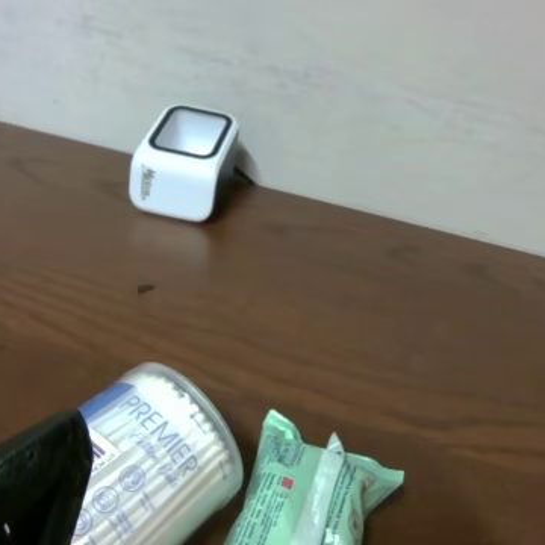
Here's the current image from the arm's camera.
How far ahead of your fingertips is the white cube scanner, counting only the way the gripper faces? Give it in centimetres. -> roughly 40.8 centimetres
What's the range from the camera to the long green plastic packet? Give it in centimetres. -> roughly 23.7 centimetres
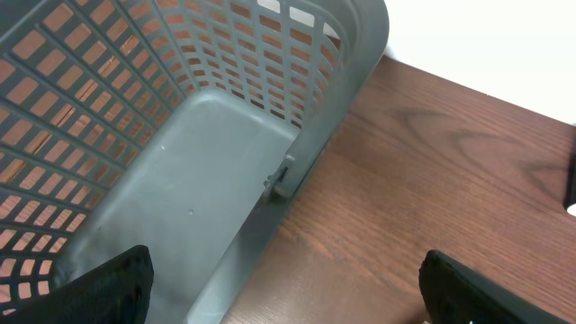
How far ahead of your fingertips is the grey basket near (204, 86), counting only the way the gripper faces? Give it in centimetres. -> roughly 38.9 centimetres
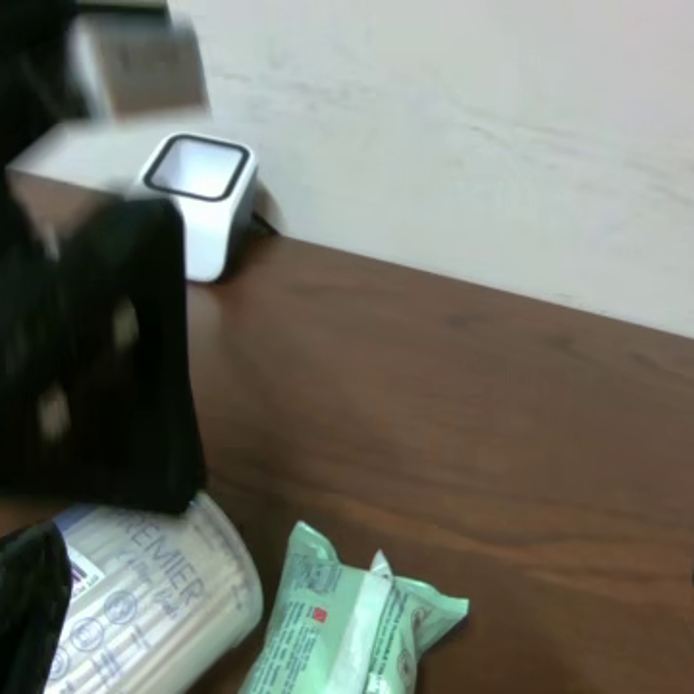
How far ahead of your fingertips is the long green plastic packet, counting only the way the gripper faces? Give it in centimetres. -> roughly 10.0 centimetres
